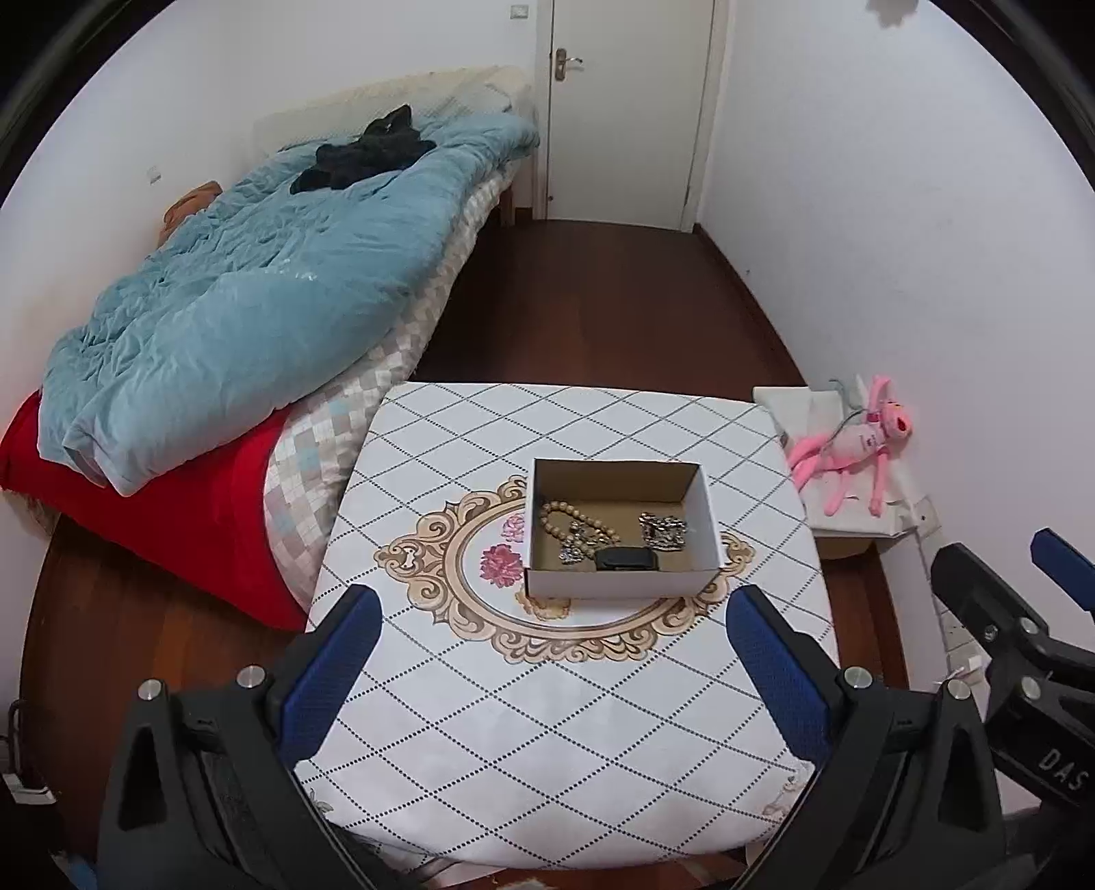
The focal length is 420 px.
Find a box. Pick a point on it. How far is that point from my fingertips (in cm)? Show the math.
Where the fingertips would meet: pixel (550, 574), depth ≈ 13.1 cm
Box: pixel (610, 492), depth ≈ 44.8 cm
Ahead = object depth - fingertip depth = 44.8 - 13.1 = 31.7 cm
Right of the fingertips ≈ 6.3 cm
Down from the fingertips ≈ -0.6 cm
Total distance = √(ahead² + right² + down²) = √(31.7² + 6.3² + (-0.6)²) = 32.3 cm
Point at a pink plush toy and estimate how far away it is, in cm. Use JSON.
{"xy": [853, 443], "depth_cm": 77.7}
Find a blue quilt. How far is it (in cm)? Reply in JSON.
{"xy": [272, 289], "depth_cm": 44.3}
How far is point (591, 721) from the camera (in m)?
0.321
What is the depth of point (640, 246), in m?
1.924
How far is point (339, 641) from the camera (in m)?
0.083
